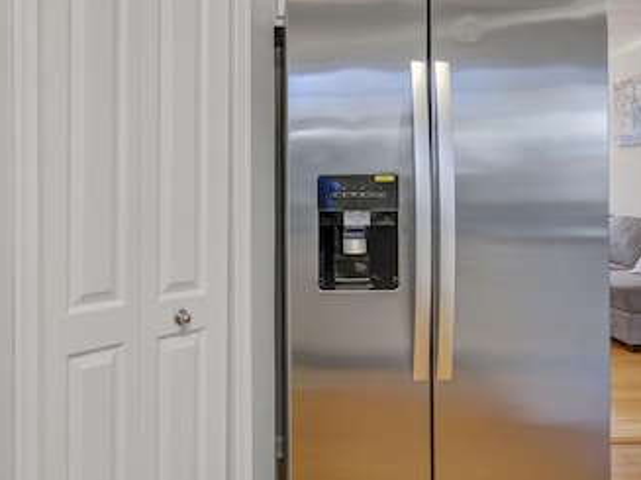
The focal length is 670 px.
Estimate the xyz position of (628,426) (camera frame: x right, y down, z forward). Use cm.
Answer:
(153, 91, 354)

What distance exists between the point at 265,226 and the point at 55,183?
2.39 ft

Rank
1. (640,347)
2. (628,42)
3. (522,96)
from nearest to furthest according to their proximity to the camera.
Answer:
(522,96), (640,347), (628,42)

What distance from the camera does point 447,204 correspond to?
6.34ft

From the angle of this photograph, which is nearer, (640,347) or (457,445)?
(457,445)

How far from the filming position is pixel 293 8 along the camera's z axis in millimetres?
1894

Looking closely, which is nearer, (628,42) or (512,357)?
(512,357)

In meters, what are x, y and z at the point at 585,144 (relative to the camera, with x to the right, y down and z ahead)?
(0.77, -0.29, 1.98)

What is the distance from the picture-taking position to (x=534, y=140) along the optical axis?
1971 millimetres

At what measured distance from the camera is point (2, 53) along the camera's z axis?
1.49 metres

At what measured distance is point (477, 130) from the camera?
1.95m

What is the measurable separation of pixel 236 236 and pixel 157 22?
0.69 m

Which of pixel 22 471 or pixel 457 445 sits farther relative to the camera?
pixel 457 445

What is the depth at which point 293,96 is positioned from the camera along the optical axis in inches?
75.2

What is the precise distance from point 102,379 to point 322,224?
29.1 inches

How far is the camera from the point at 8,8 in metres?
1.49

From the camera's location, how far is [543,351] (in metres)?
2.04

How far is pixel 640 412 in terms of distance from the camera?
3760 mm

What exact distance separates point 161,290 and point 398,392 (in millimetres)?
750

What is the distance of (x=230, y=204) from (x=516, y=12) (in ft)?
3.38

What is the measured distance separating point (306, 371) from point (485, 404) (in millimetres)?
529

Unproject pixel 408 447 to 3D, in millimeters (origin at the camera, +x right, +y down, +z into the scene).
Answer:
(253, 598, 2042)

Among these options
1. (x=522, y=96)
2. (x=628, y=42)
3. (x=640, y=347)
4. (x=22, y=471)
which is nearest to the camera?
(x=22, y=471)
